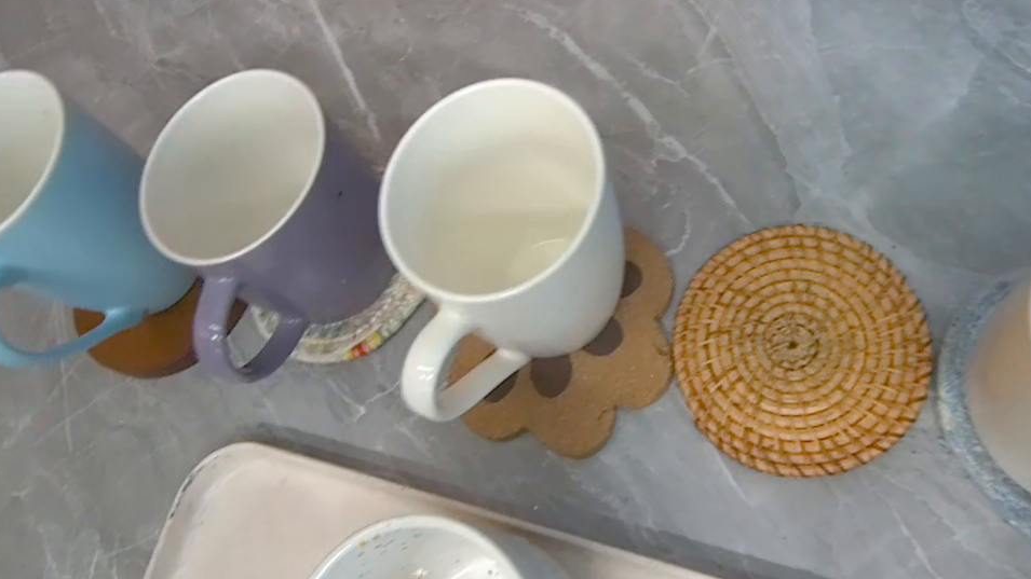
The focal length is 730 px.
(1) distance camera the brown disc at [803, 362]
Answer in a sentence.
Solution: Relative to the camera, the brown disc at [803, 362] sits at a depth of 12.3 in.
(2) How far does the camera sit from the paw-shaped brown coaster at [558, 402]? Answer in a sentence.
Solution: The distance between the camera and the paw-shaped brown coaster at [558, 402] comes out to 13.0 in.
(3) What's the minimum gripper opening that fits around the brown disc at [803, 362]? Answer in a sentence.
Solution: The brown disc at [803, 362] is approximately 4.2 in in width.
